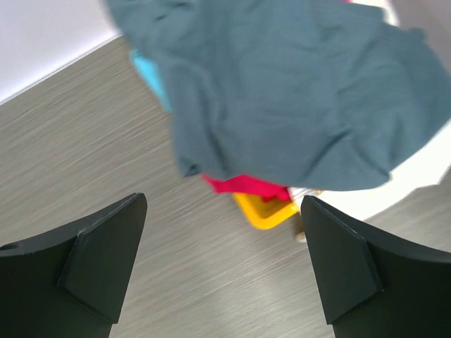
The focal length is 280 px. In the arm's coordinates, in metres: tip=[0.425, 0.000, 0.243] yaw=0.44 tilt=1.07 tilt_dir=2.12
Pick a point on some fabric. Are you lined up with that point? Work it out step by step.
Fabric: at (293, 93)
Where the gripper would land if lowered straight down: (252, 211)
Gap right in the image ~ 0.047 m
Gap up in the image ~ 0.111 m
Image right, in the arm's axes = (cos(yaw), sin(yaw)) = (cos(0.44), sin(0.44)) = (0.905, 0.426)
Image up, in the arm's axes = (-sin(yaw), cos(yaw)) = (-0.426, 0.905)
Move = gap right * image right + gap up * image up = 0.047 * (0.905, 0.426) + 0.111 * (-0.426, 0.905) = (-0.005, 0.120) m
Goal = tip + move = (0.425, 0.000) + (-0.005, 0.120) = (0.420, 0.120) m
Length of the move = sqrt((-0.005)**2 + 0.120**2) = 0.120 m
Lined up (within 0.02 m)? 0.120 >= 0.02, so no
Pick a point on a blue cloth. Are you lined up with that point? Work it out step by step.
Blue cloth: at (146, 68)
Where the gripper would land if lowered straight down: (252, 211)
Gap right in the image ~ -0.113 m
Gap up in the image ~ 0.157 m
Image right, in the arm's axes = (cos(yaw), sin(yaw)) = (cos(0.44), sin(0.44)) = (0.905, 0.426)
Image up, in the arm's axes = (-sin(yaw), cos(yaw)) = (-0.426, 0.905)
Move = gap right * image right + gap up * image up = -0.113 * (0.905, 0.426) + 0.157 * (-0.426, 0.905) = (-0.169, 0.094) m
Goal = tip + move = (0.425, 0.000) + (-0.169, 0.094) = (0.256, 0.094) m
Length of the move = sqrt((-0.169)**2 + 0.094**2) = 0.193 m
Lined up (within 0.02 m)? 0.193 >= 0.02, so no
